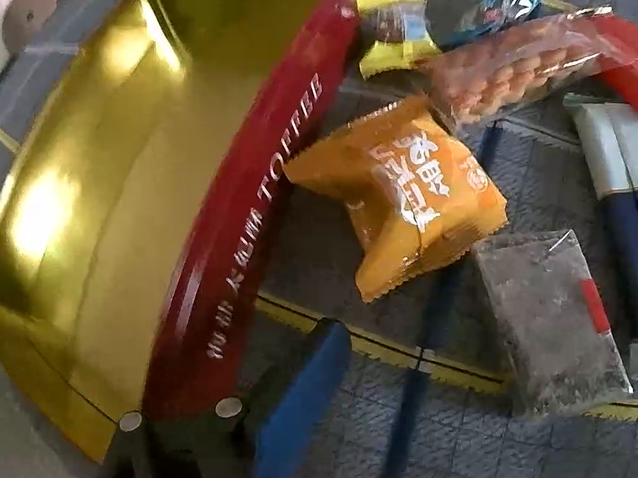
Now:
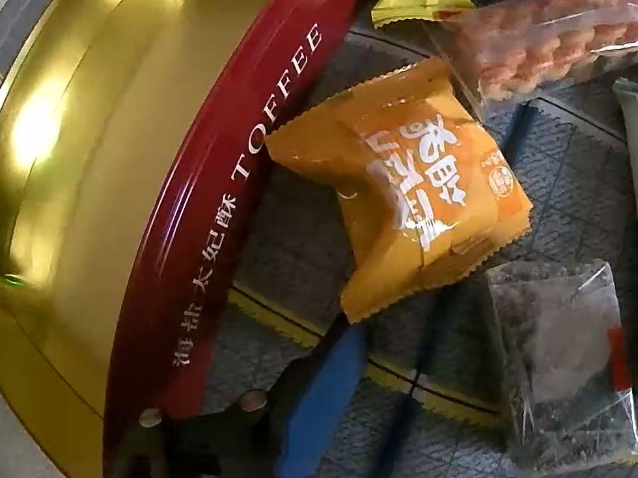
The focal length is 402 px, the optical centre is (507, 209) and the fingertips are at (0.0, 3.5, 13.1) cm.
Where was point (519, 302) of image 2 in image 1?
[501, 265]
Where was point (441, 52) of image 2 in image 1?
[419, 91]
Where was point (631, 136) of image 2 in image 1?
[583, 138]
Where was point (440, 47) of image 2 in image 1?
[418, 88]
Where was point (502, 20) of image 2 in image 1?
[465, 60]
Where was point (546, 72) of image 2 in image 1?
[505, 94]
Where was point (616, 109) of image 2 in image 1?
[568, 120]
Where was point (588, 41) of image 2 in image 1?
[536, 67]
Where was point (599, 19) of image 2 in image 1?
[543, 47]
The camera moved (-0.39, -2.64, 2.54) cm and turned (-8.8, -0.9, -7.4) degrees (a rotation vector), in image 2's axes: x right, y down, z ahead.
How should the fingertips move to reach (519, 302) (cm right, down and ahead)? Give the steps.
Same point in image 1: (501, 265)
Lens distortion: small
With the camera's turn undone = (501, 265) rotated by (8.8, 0.9, 7.4) degrees = (504, 202)
Parallax in y = 202 - 302 = -100 px
Pixels from centre = 202 - 209 = -7 px
Depth = (focal length × move down - pixels from centre × move ahead) / parallax = (402 × (-2.64) - (-7) × 2.54) / (-100) = (-1061.28 - (-17.78)) / (-100) = -1043.5 / (-100) = 10.4 cm
Right of the camera = (x - centre x) × depth / focal length = (519 - 507) × 10.4 / 402 = 0.3 cm
Down from the camera = (y - centre y) × depth / focal length = (302 - 209) × 10.4 / 402 = 2.4 cm
From the fingertips = (right, down, depth) - fingertips = (0.3, 2.4, 10.4) - (0.0, 3.5, 13.1) = (0.3, -1.1, -2.7) cm
Would closing now pinch that exact spot? maybe
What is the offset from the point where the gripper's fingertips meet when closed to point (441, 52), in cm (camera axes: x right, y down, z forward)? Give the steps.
Same point in image 1: (419, 91)
Lens distortion: small
With the camera's turn undone = (419, 91) rotated by (8.8, 0.9, 7.4) degrees = (441, 10)
Parallax in y = 10 - 52 = -42 px
Pixels from centre = 10 - 209 = -199 px
Depth = (focal length × move down - pixels from centre × move ahead) / parallax = (402 × (-2.64) - (-199) × 2.54) / (-42) = (-1061.28 - (-505.46)) / (-42) = -555.82 / (-42) = 13.2 cm
Right of the camera ≈ -2.3 cm
Down from the camera ≈ -5.5 cm
From the fingertips = (right, down, depth) - fingertips = (-2.3, -5.5, 13.2) - (0.0, 3.5, 13.1) = (-2.3, -9.0, 0.1) cm
Would closing now pinch that exact spot? no
